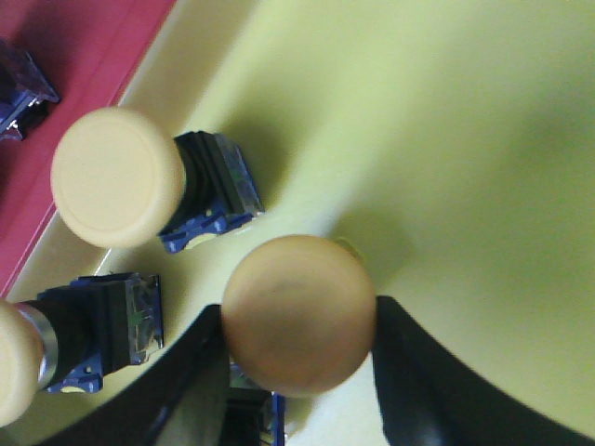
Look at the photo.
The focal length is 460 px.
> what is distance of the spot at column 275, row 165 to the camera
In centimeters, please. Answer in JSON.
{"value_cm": 19.3}
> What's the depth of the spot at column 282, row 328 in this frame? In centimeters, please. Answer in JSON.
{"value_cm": 10.4}
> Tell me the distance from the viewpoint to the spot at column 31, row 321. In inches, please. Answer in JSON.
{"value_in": 5.4}
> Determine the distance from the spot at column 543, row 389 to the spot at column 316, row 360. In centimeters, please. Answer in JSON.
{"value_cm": 10.9}
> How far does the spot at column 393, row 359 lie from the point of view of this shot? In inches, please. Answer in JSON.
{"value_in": 3.7}
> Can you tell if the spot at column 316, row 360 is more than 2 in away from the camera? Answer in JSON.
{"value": true}
